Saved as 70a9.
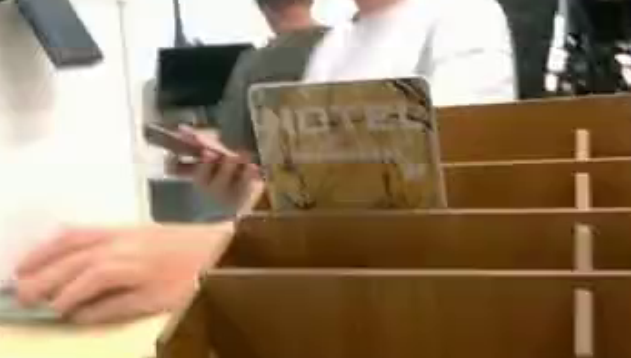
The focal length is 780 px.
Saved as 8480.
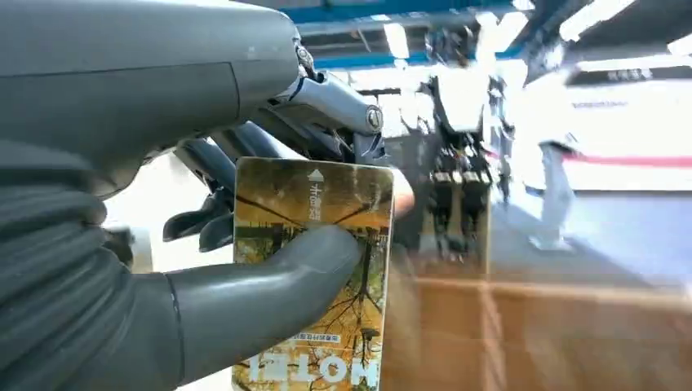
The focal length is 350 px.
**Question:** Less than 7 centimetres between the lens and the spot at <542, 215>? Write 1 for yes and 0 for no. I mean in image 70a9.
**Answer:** 0

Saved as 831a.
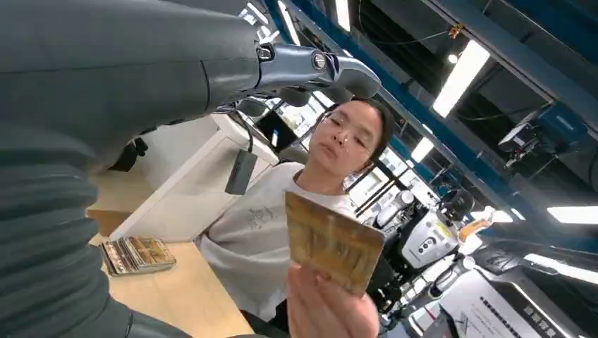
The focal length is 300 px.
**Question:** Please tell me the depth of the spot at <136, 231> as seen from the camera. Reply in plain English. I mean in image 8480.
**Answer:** 63.3 centimetres or so.

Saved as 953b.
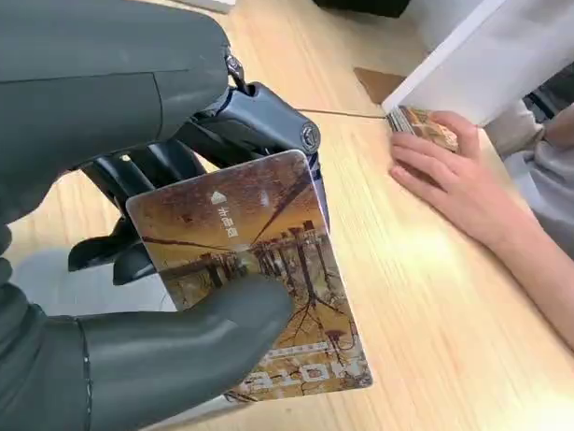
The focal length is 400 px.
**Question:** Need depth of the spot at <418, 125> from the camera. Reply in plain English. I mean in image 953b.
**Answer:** It's 41.8 centimetres away.

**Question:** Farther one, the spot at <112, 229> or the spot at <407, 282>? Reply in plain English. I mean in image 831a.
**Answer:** That's the spot at <407, 282>.

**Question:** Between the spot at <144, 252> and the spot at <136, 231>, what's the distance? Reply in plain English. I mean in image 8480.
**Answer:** 4.5 centimetres or so.

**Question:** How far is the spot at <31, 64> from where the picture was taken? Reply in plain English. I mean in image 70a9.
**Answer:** Maybe 58.0 centimetres.

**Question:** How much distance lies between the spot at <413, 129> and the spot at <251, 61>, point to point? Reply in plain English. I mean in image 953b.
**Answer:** About 17.7 centimetres.

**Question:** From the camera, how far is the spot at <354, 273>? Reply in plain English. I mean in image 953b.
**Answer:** It's about 30.4 centimetres away.

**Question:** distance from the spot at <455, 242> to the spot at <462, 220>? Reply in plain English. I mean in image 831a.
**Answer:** Around 16.6 centimetres.

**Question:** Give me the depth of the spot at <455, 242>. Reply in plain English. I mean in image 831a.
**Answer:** 165.8 centimetres, roughly.

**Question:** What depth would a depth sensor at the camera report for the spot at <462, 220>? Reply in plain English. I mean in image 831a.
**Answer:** About 174.9 centimetres.

